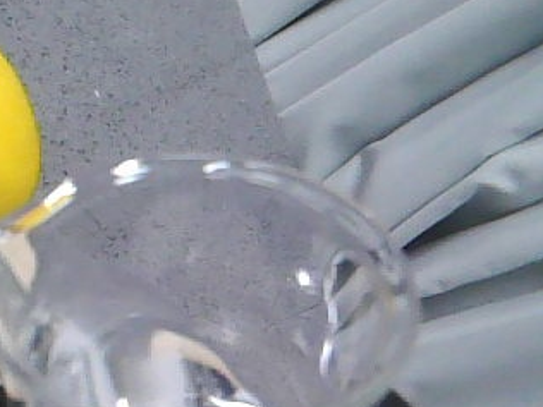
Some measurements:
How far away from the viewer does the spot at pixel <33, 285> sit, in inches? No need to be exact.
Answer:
6 inches.
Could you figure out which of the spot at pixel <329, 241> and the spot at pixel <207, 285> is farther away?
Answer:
The spot at pixel <207, 285>.
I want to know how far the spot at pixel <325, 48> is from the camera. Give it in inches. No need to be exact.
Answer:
24 inches.
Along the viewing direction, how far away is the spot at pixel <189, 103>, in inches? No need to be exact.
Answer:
21 inches.
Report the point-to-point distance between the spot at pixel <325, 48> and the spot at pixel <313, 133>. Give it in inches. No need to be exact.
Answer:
2 inches.
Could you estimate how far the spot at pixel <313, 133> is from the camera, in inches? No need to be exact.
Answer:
24 inches.
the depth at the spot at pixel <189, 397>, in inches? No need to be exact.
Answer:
6 inches.
